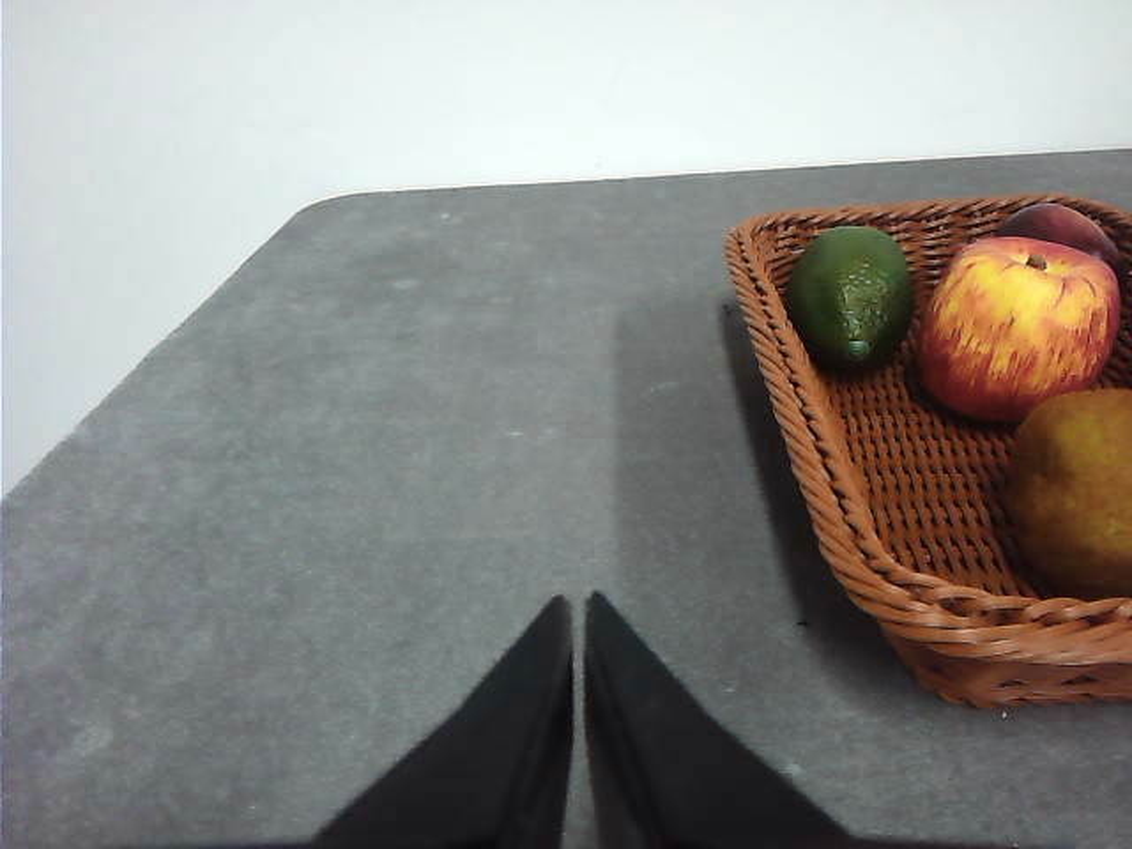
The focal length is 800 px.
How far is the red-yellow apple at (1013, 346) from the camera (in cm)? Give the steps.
Physical span ≈ 7.4 cm
Opposite edges: (991, 420), (1045, 242)
Span in pixels = √((1045 − 991)² + (420 − 242)²) = 186 px
Depth = focal length × physical span ÷ span in pixels = 800 × 7.4 ÷ 186 = 31.8 cm
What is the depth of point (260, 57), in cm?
66.0
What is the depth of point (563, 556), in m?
0.304
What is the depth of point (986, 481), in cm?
30.6
